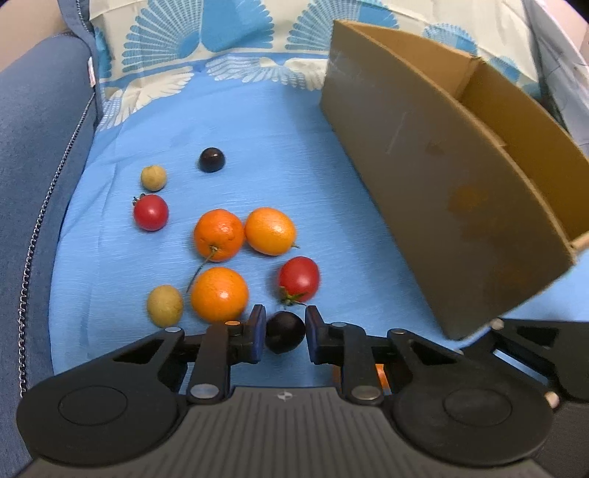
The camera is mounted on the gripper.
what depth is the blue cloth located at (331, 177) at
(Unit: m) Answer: 0.277
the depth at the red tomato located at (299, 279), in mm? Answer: 185
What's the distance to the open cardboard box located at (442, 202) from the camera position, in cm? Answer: 17.1
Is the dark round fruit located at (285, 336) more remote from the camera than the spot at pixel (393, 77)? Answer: No
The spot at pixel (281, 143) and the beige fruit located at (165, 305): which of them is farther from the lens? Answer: spot at pixel (281, 143)
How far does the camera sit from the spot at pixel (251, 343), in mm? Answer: 98
